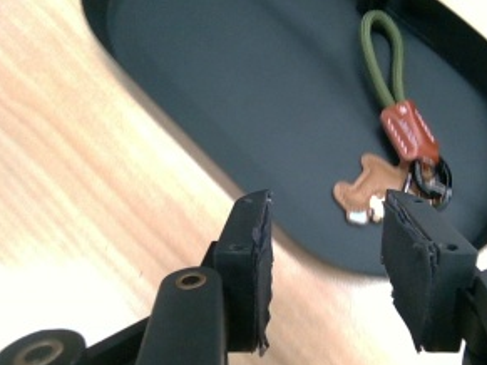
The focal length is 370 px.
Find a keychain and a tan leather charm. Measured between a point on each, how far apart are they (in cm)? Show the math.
Keychain: at (419, 176), depth ≈ 19.8 cm
Tan leather charm: at (412, 139), depth ≈ 20.0 cm
Difference across the image ≈ 2.1 cm
Depth difference = 20.0 − 19.8 = 0.2 cm
Straight-line distance = √(difference across the image² + depth difference²) = √(2.1² + 0.2²) = 2.1 cm
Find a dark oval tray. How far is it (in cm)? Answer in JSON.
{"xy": [246, 66], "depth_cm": 23.3}
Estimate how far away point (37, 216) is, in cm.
21.6
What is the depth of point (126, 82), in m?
0.234
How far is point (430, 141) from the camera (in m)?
0.203
